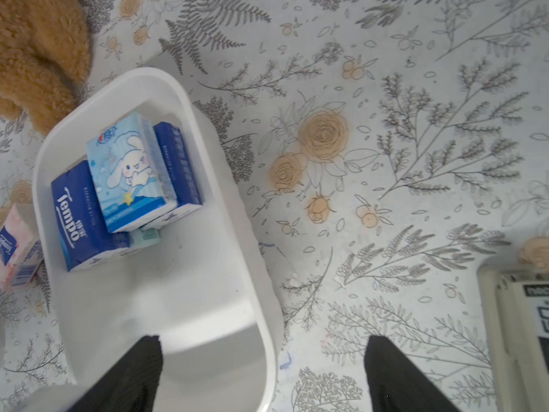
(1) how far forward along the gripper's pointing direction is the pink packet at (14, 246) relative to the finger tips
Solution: Approx. 6.7 in
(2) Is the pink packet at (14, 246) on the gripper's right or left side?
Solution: Left
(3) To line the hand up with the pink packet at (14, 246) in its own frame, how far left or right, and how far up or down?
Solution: 10.4 in to the left, 3.4 in down
